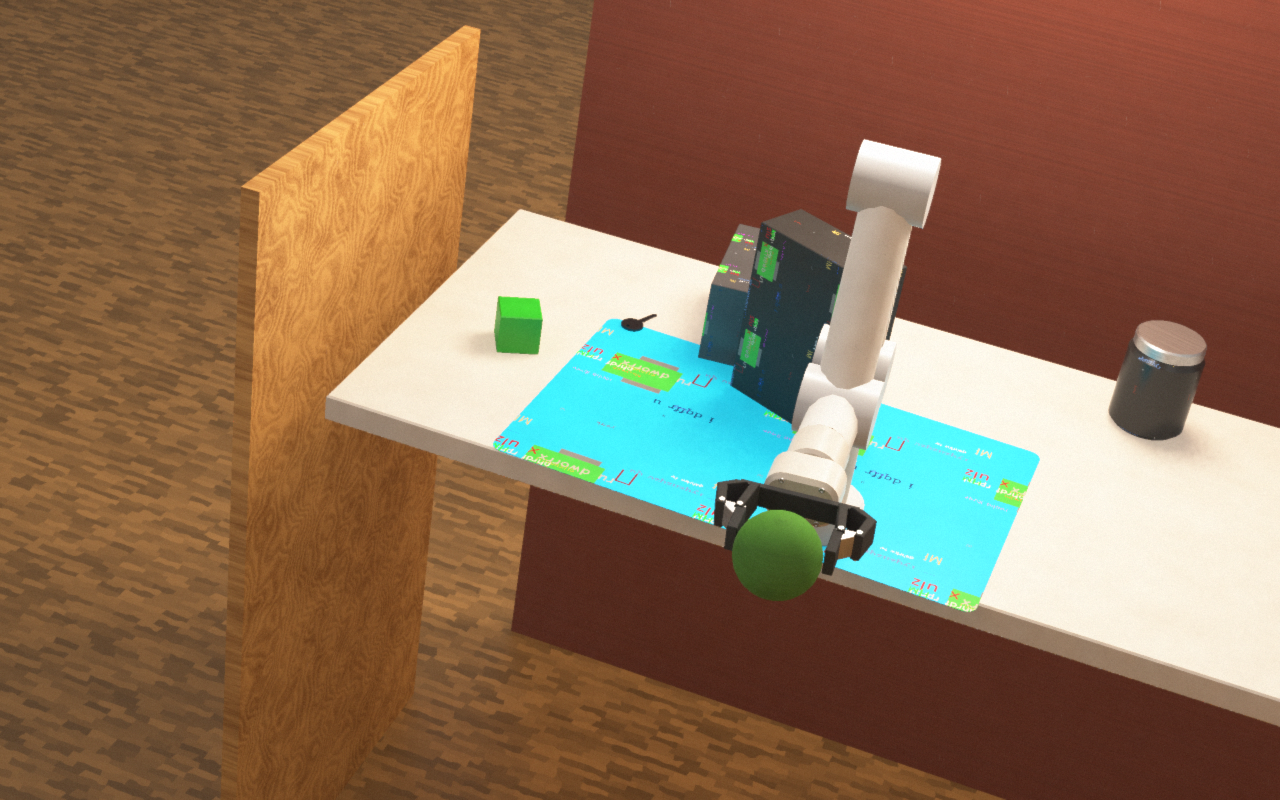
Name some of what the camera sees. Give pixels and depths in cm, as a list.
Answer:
- jar (1158, 380): 205.0 cm
- ball (777, 555): 148.8 cm

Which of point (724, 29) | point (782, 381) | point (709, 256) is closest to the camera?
point (782, 381)

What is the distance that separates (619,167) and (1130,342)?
2.478ft

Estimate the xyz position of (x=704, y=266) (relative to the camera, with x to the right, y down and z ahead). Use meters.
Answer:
(0.077, -0.159, 2.295)

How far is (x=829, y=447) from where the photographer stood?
161.4 cm

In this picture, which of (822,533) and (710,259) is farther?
(710,259)

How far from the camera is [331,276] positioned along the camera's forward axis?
2.067 meters

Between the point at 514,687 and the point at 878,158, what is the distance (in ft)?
4.641

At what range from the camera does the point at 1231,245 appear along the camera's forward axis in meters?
2.301

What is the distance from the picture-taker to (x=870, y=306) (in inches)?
65.71

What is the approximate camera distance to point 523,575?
2.905 metres

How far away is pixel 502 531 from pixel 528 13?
239.0 cm

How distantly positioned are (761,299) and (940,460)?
9.84 inches

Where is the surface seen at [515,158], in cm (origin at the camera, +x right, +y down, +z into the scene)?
(-28.6, -55.4, 441.5)

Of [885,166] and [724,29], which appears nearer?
[885,166]

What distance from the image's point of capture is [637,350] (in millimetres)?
2103

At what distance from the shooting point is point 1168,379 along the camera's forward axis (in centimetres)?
204.6

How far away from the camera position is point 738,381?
205.5 cm
